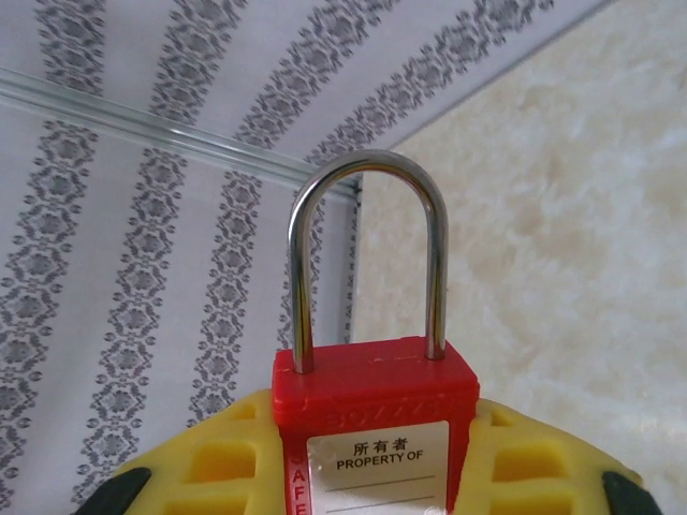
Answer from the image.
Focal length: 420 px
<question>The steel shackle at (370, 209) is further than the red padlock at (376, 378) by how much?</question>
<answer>Looks like 67.1 cm.</answer>
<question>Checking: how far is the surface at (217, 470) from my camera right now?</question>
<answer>Somewhere near 6.6 cm.</answer>
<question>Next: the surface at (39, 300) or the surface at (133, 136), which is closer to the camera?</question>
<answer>It's the surface at (39, 300).</answer>
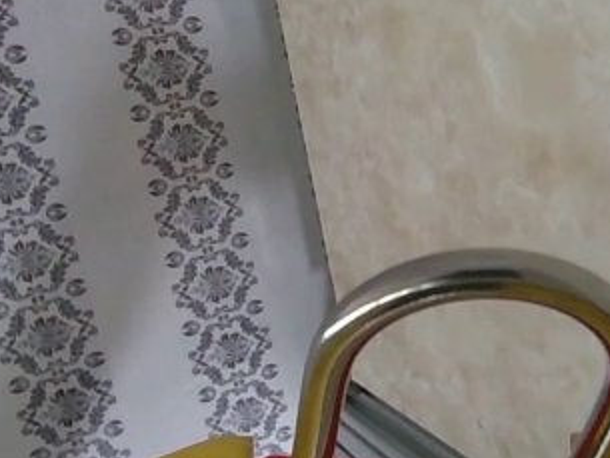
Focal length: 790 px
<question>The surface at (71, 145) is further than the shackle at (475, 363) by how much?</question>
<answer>Looks like 16.8 cm.</answer>
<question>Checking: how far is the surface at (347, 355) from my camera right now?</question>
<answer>Somewhere near 7.5 cm.</answer>
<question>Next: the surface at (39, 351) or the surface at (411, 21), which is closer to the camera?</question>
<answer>It's the surface at (411, 21).</answer>
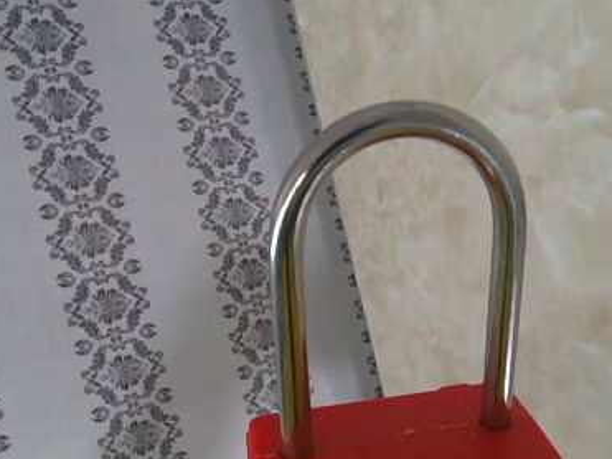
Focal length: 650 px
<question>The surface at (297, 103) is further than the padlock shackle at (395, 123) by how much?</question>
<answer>Looks like 60.4 cm.</answer>
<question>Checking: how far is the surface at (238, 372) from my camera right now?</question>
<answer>Somewhere near 61.3 cm.</answer>
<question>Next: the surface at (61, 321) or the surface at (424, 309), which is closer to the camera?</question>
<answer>It's the surface at (424, 309).</answer>
